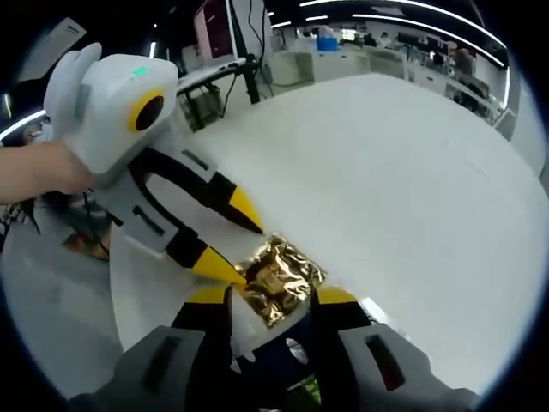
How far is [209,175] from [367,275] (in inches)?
6.07

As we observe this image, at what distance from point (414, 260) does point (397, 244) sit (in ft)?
0.079

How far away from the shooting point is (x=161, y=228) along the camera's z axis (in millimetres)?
106

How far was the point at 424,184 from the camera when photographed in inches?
6.61

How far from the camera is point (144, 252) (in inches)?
7.45

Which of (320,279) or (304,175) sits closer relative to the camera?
(320,279)

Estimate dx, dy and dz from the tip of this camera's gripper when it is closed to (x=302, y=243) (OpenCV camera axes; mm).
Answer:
(16, -23, 33)

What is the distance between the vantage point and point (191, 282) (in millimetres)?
154

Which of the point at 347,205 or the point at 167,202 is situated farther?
the point at 167,202

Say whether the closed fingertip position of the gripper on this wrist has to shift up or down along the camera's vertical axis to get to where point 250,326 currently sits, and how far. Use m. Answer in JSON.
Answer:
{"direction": "down", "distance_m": 0.038}

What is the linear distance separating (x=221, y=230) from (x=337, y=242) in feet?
0.386

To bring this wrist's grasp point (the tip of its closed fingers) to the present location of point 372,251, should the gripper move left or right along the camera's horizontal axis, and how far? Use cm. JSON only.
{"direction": "right", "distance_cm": 7.7}

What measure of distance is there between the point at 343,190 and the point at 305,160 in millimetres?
72

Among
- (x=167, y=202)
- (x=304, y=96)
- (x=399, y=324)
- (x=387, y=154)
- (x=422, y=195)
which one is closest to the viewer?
(x=399, y=324)

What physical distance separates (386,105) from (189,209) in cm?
48.0

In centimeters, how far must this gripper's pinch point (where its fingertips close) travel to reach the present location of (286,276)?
1.5

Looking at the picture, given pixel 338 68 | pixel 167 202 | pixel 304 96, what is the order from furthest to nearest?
pixel 338 68 > pixel 304 96 > pixel 167 202

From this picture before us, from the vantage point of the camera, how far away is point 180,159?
12.7cm

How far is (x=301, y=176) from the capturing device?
0.217m

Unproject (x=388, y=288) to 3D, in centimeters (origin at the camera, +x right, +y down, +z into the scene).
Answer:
(9.4, 6.6, 11.5)

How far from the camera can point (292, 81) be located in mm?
2712

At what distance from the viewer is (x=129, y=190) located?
0.096 meters

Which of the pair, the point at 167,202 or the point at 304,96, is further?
the point at 304,96

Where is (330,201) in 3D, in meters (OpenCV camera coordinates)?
(0.062, -0.006, 0.184)

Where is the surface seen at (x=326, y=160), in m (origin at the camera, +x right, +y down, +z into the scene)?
(0.073, -0.063, 0.228)

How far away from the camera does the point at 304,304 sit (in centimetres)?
12.5

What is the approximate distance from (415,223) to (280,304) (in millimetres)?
152
